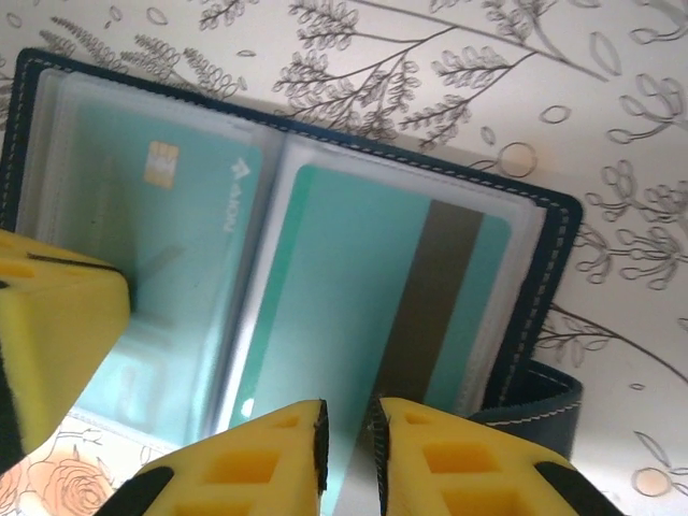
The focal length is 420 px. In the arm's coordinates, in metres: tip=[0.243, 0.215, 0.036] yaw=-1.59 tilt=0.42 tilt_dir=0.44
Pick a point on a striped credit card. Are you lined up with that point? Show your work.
Striped credit card: at (355, 290)
Spot straight below the gripper: (362, 392)
Error right in the picture ≈ -0.002 m
Error up in the picture ≈ 0.027 m
Picture right, in the arm's axes = (cos(yaw), sin(yaw)) = (cos(-1.59), sin(-1.59)) = (-0.019, -1.000)
Picture up, in the arm's axes = (-sin(yaw), cos(yaw)) = (1.000, -0.019)
Move = error right * picture right + error up * picture up = -0.002 * (-0.019, -1.000) + 0.027 * (1.000, -0.019) = (0.027, 0.001) m
Goal = tip + move = (0.243, 0.215) + (0.027, 0.001) = (0.270, 0.216) m
Distance to move = sqrt(0.027^2 + 0.001^2) = 0.027 m
Lined up (within 0.02 m)? 0.027 >= 0.02, so no
